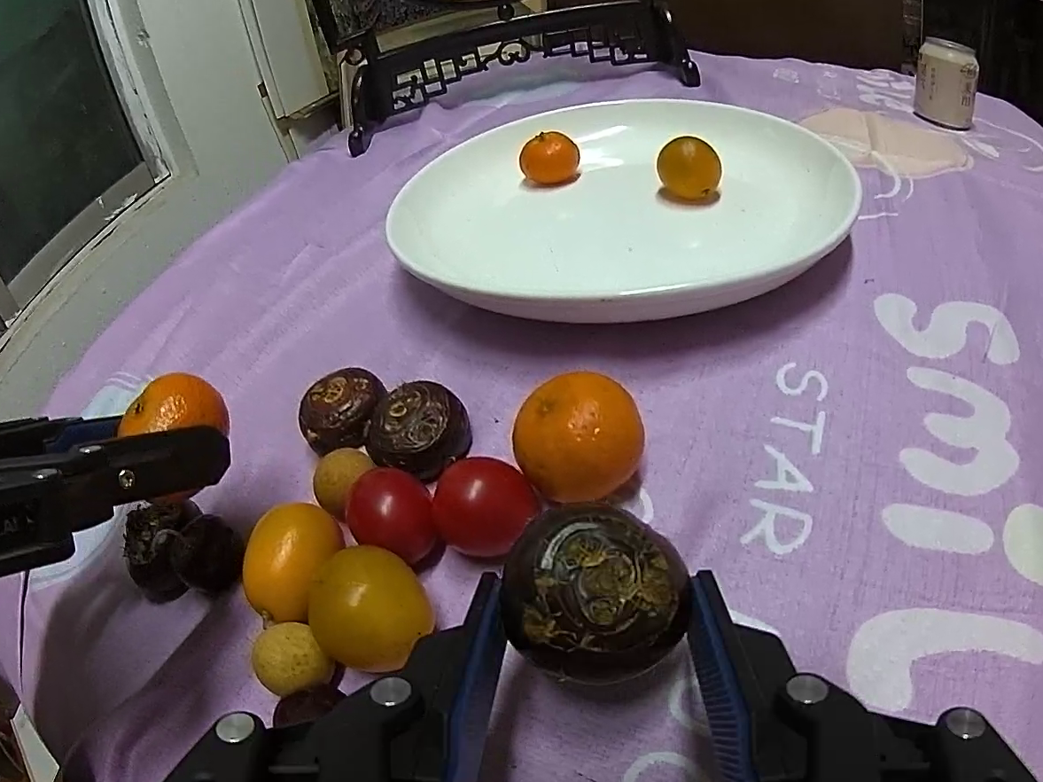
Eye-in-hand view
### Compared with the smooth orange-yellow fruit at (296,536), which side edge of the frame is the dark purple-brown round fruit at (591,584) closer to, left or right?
right

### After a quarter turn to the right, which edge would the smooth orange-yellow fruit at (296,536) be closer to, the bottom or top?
top

